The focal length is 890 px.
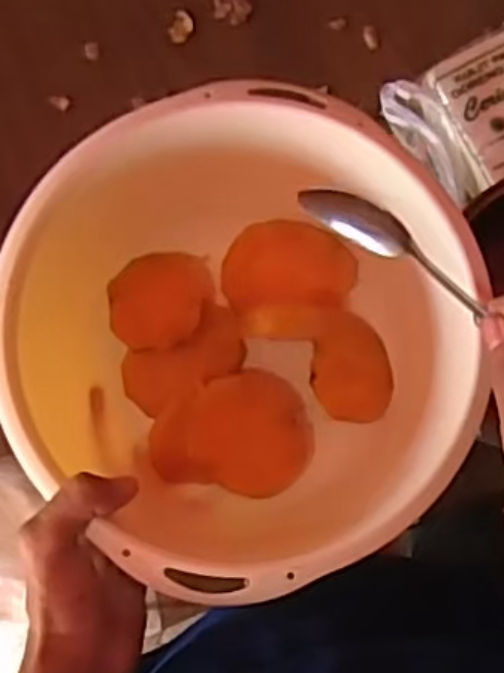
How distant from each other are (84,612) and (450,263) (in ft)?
0.821

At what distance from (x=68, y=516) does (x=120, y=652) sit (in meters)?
0.074

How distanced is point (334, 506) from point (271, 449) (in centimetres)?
5.1

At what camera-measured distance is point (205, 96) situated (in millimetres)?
474

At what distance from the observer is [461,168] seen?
66.2 centimetres

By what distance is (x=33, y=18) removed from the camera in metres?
0.732

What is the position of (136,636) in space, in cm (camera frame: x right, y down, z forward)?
(-5.8, 15.1, 44.3)

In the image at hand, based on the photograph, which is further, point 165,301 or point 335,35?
point 335,35

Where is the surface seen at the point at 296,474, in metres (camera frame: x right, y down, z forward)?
(0.027, 0.082, 0.524)

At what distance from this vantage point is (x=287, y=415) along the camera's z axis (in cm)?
52.0

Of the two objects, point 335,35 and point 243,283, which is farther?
point 335,35

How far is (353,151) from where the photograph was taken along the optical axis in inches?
18.48

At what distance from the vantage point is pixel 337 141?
469mm

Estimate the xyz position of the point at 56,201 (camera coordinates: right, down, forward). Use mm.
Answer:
(-96, -66, 466)

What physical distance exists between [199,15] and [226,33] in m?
0.024

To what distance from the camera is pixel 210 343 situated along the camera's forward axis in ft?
1.702

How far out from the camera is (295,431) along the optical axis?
521 mm

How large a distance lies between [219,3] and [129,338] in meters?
0.329

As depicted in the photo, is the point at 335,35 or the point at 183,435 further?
the point at 335,35

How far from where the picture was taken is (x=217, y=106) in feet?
1.544

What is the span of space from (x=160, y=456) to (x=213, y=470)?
0.030 m
